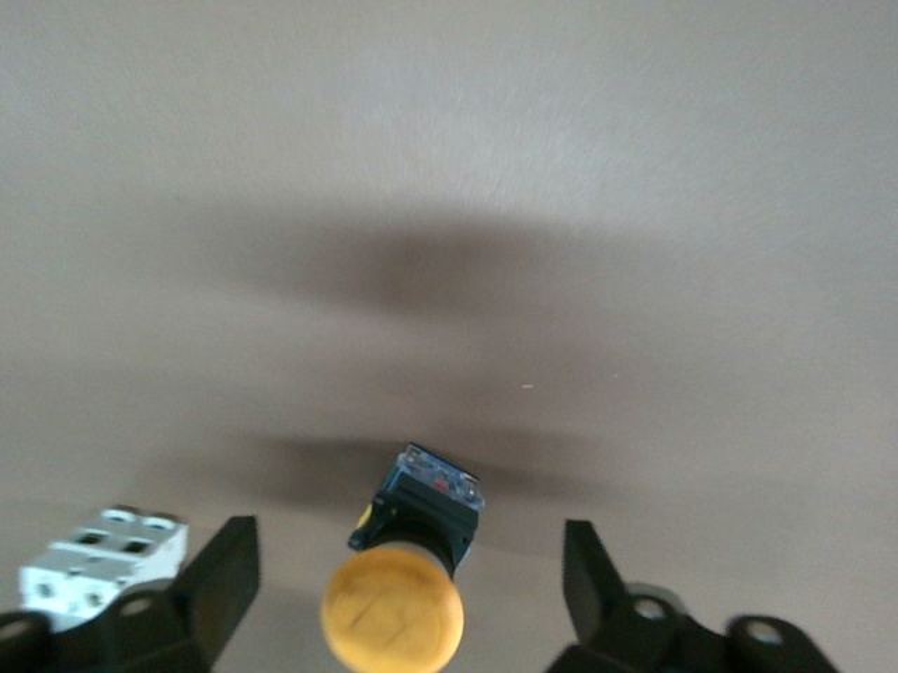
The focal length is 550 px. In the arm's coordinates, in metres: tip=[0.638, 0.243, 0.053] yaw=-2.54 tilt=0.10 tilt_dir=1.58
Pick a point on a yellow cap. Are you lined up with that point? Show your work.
Yellow cap: at (390, 609)
Where the gripper would land: (416, 536)
Error right in the image ≈ -0.004 m
Error up in the image ≈ -0.008 m
Image right, in the arm's axes = (cos(yaw), sin(yaw)) = (cos(-2.54), sin(-2.54)) = (-0.824, -0.566)
Image up, in the arm's axes = (-sin(yaw), cos(yaw)) = (0.566, -0.824)
Move = error right · image right + error up · image up = -0.004 · (-0.824, -0.566) + (-0.008) · (0.566, -0.824) = (-0.001, 0.009) m
Target = tip + move = (0.638, 0.243) + (-0.001, 0.009) = (0.637, 0.252) m
Length of the move = √((-0.001)² + 0.009²) = 0.009 m
Lined up (within 0.02 m)? 0.009 < 0.02, so yes
